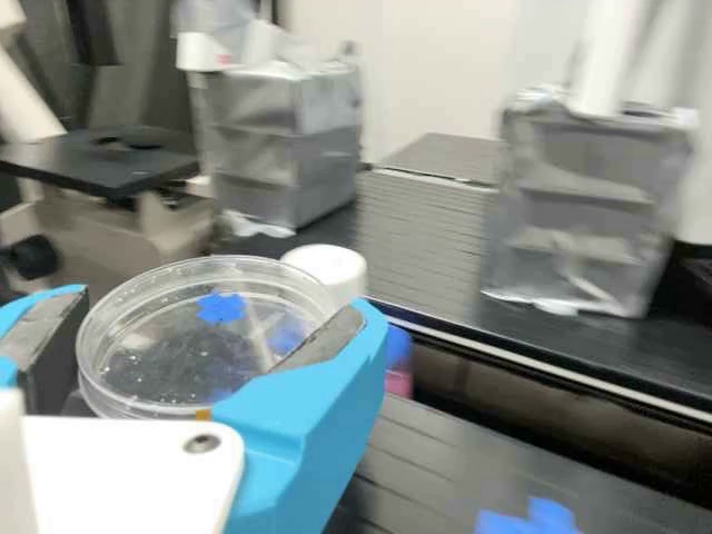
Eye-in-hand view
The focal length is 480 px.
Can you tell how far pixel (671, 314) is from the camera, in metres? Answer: about 0.296 metres
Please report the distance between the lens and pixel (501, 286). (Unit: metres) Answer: about 0.305 metres
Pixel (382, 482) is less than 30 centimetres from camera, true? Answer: yes
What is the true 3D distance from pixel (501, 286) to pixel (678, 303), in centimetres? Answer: about 10.9 centimetres
